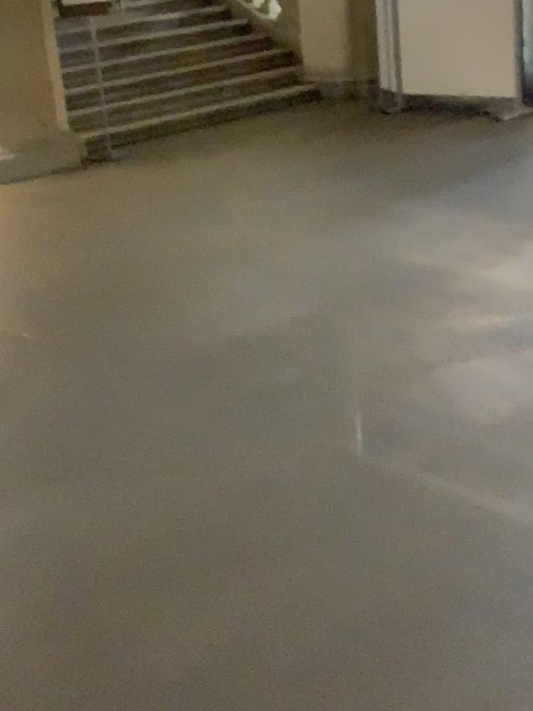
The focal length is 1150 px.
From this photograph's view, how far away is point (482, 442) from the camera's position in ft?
11.5

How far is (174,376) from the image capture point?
4.26m

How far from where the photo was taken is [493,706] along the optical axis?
238cm

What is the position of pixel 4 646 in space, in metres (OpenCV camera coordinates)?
(-0.61, 0.68, 2.72)

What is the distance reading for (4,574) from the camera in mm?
3028

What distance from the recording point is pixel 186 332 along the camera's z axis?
4699 millimetres

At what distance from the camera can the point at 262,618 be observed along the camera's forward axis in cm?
275

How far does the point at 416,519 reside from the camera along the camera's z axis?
312cm

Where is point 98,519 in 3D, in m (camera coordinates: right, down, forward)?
(-0.47, 0.46, 3.27)

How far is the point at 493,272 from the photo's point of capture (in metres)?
5.02

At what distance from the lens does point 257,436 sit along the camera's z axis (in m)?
3.70
